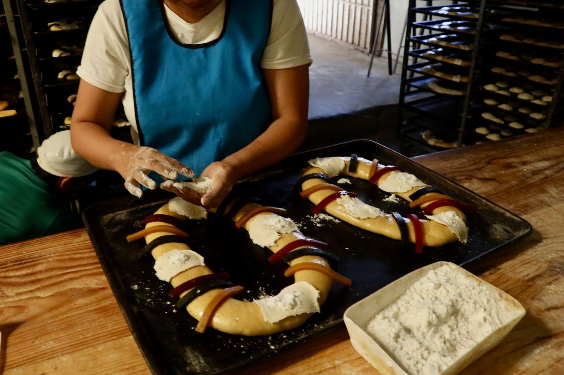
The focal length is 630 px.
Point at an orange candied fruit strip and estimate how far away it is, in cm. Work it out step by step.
Position in the image: (318, 269)
Endpoints: (289, 267), (350, 279)
Size in the image = √((350 - 289)² + (279 - 267)²) = 62 px
True size ≈ 9.2 cm
Depth = focal length × true size / size in the image = 630 × 9.2 / 62 = 93.5 cm
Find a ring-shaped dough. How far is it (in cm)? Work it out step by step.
Position in the image: (236, 308)
Endpoints: (153, 257), (321, 304)
Size in the image = √((321 - 153)² + (304 - 257)²) = 174 px
True size ≈ 23.9 cm
Depth = focal length × true size / size in the image = 630 × 23.9 / 174 = 86.5 cm
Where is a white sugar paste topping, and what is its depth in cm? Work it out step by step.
Position in the image: (290, 302)
Endpoints: (260, 311), (318, 293)
Size in the image = √((318 - 260)² + (311 - 293)²) = 61 px
True size ≈ 8.4 cm
Depth = focal length × true size / size in the image = 630 × 8.4 / 61 = 86.8 cm
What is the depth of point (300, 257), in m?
0.959
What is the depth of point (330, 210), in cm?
111.1
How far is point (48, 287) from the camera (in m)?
0.916
